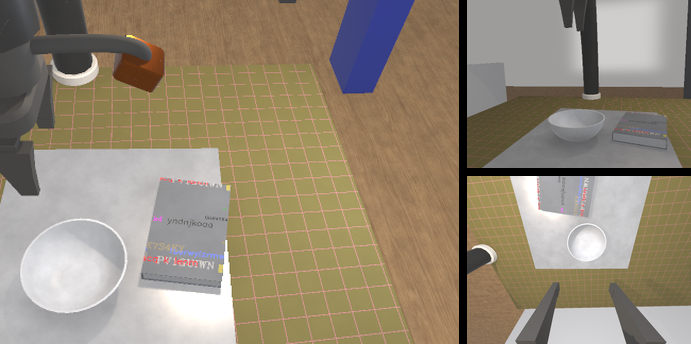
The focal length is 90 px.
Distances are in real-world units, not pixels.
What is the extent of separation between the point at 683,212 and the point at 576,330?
72.9 centimetres

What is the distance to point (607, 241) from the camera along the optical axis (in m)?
0.375

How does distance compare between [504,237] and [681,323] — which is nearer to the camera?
[504,237]

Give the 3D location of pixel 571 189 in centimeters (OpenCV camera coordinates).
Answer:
(-2.1, -21.6, 28.2)

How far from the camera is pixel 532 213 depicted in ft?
1.097

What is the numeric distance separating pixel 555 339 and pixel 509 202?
0.677 metres

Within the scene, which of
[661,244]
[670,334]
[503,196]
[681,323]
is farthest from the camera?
[681,323]

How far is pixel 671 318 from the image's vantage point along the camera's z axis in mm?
560

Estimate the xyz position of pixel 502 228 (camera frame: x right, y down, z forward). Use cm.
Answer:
(-30.2, -12.5, 36.3)

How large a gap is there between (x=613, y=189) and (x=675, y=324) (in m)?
0.782

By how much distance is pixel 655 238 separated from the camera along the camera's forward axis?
0.365 metres

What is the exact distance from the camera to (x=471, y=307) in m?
1.585

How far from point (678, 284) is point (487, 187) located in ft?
2.959

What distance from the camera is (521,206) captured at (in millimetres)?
325

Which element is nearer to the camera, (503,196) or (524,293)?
(503,196)

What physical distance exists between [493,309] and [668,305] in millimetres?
2359

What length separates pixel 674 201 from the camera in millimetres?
308

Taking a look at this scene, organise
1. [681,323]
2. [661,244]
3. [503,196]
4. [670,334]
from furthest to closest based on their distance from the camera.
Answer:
[681,323] → [670,334] → [661,244] → [503,196]

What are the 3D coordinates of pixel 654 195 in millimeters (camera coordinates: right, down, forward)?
(250, -213, 301)

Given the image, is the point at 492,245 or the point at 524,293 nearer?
the point at 492,245

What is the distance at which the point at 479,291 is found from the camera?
1.403 meters

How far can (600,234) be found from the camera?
335 mm

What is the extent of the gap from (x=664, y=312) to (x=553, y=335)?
0.709 meters
